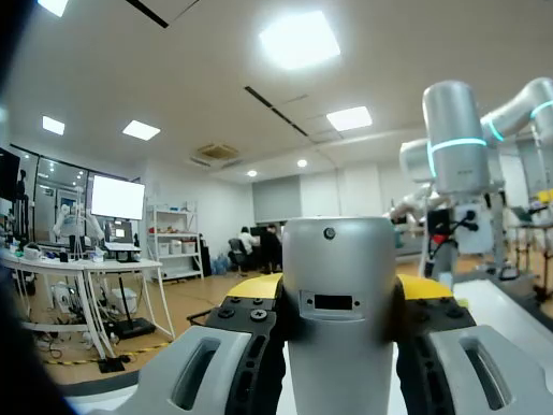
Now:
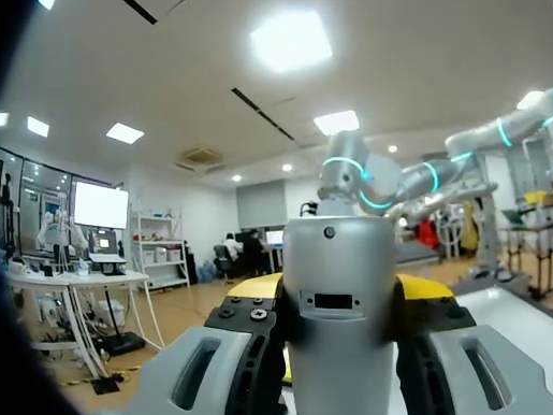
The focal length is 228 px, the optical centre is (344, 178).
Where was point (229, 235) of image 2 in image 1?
[244, 229]
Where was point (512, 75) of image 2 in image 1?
[523, 71]
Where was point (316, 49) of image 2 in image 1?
[324, 48]
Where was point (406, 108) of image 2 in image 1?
[417, 104]
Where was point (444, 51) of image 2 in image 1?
[451, 46]
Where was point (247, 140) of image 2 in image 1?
[261, 136]
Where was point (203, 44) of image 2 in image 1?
[214, 45]
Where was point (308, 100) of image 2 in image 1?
[320, 97]
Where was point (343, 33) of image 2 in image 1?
[349, 32]
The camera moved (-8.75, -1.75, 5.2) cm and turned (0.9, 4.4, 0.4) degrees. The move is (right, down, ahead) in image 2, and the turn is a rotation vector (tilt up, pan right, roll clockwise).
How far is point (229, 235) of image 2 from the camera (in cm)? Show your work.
In image 1: (244, 229)
Lens distortion: too large to triangulate
Depth ≈ 491.7 cm
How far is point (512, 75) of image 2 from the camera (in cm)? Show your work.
In image 1: (523, 71)
Lens distortion: too large to triangulate
Depth ≈ 234.3 cm
